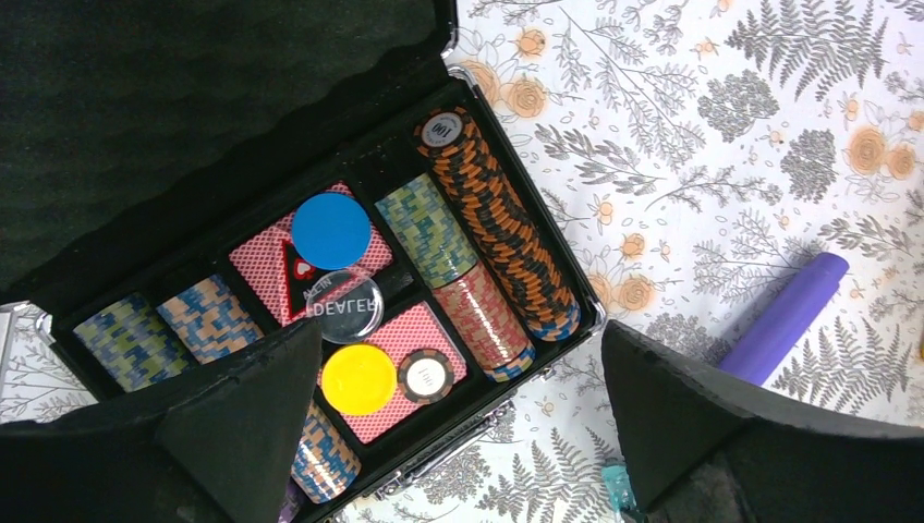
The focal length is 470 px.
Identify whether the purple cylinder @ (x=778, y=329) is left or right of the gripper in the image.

Right.

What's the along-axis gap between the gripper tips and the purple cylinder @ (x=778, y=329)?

12.3 cm.

